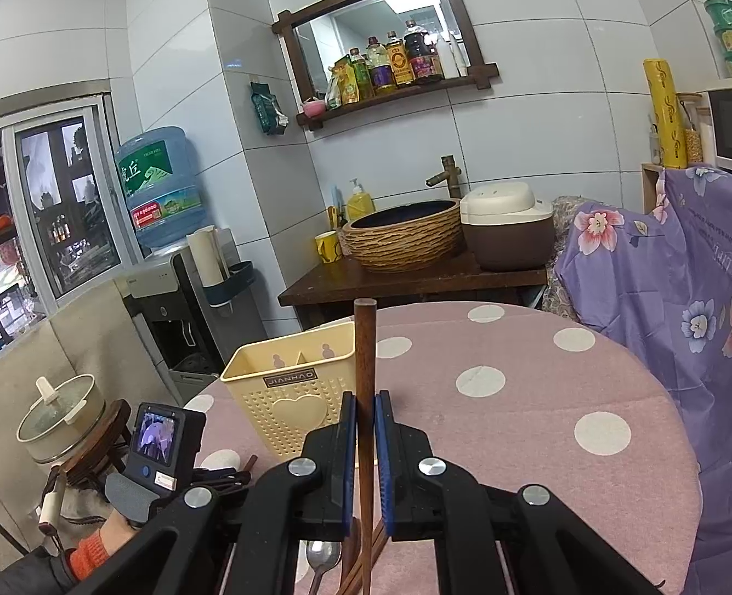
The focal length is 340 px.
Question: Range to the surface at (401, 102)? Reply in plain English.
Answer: From the viewpoint of this photo, the surface at (401, 102) is 43.1 inches away.

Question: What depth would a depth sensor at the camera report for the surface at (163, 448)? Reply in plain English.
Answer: The camera depth at the surface at (163, 448) is 9.6 inches.

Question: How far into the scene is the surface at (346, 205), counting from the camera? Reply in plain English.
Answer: The surface at (346, 205) lies at roughly 50.8 inches from the camera.

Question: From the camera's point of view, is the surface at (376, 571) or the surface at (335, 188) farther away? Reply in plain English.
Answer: Between the surface at (335, 188) and the surface at (376, 571), the one lying at greater depth is the surface at (335, 188).

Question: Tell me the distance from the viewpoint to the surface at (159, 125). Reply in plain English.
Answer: From the lens, the surface at (159, 125) is about 39.5 inches away.

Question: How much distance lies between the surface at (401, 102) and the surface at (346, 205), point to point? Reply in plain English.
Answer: Measured in 3D, the distance from the surface at (401, 102) to the surface at (346, 205) is 18.1 inches.

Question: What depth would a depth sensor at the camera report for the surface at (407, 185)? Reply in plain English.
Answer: In this image, the depth of the surface at (407, 185) is roughly 48.3 inches.

